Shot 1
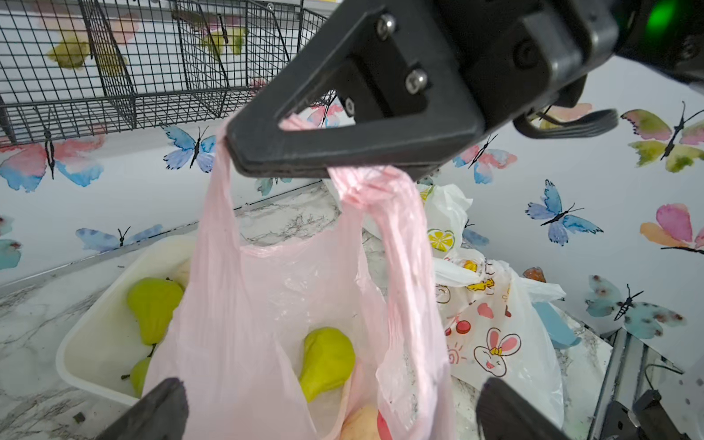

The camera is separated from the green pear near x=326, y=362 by 38.7 centimeters.
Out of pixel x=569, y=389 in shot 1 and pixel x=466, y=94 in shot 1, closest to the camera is pixel x=466, y=94 in shot 1.
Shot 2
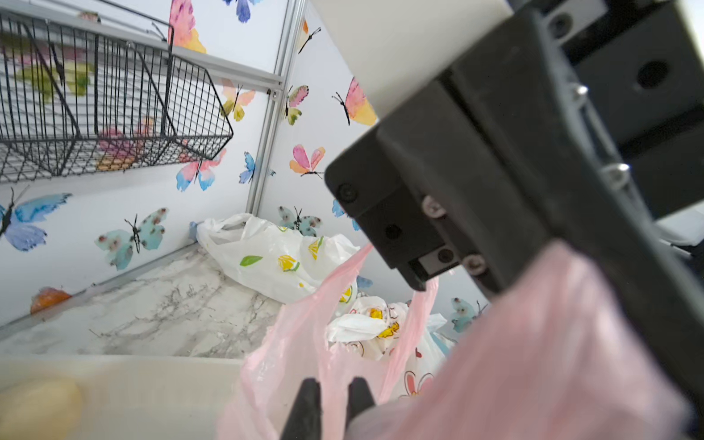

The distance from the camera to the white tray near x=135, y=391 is 35.9 centimeters.
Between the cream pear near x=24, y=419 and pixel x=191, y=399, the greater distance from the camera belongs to pixel x=191, y=399.
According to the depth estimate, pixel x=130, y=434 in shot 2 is 34.4 centimeters from the camera.
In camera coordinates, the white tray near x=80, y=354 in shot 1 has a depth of 36.1 centimeters.
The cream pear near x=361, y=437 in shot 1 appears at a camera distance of 34.5 centimeters.
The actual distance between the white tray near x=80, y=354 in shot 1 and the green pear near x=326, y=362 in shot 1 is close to 31.9 centimeters.
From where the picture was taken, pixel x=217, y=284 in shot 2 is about 62.6 centimeters away.
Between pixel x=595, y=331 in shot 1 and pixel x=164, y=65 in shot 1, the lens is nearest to pixel x=164, y=65 in shot 1.
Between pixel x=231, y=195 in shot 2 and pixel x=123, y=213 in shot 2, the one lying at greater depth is pixel x=231, y=195 in shot 2.
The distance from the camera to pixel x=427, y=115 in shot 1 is 9.7 centimeters.
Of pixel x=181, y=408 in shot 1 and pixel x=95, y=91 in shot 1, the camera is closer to pixel x=181, y=408 in shot 1.
